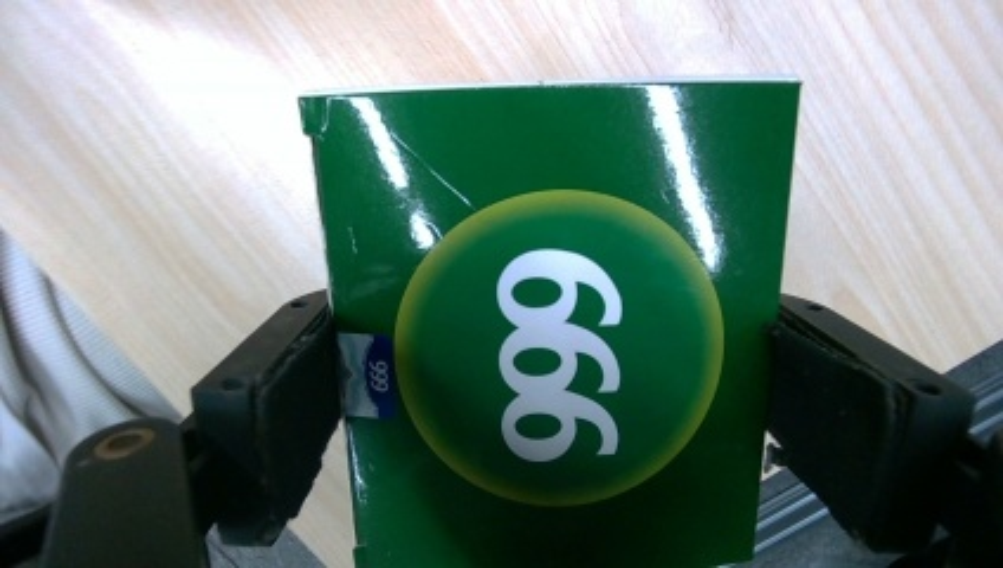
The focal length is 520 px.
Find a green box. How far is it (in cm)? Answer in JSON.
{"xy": [554, 216], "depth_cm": 8.0}
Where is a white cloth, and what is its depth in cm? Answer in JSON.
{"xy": [74, 389], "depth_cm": 28.5}
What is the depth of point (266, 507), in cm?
6.8
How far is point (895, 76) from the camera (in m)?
0.183
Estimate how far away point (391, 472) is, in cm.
9.2
